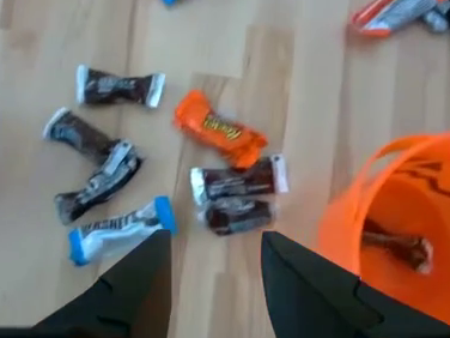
What lateral correction lines the TCP up with the dark brown milk-chocolate wrapper located at <263, 180>? Answer: 5.7 centimetres to the right
Wrist camera view: which way, up or down, to aim the gripper at the dark brown candy bar located at <103, 88>? Answer: up
left/right distance from the fingertips to the dark brown candy bar located at <103, 88> Answer: 7.7 centimetres to the left
What's the along-axis gap between the gripper tips and the dark brown milk-chocolate wrapper located at <263, 180>? Answer: 20.8 centimetres
In the approach direction, what's the distance between the fingertips and the dark brown candy bar located at <103, 88>? Answer: 23.3 centimetres
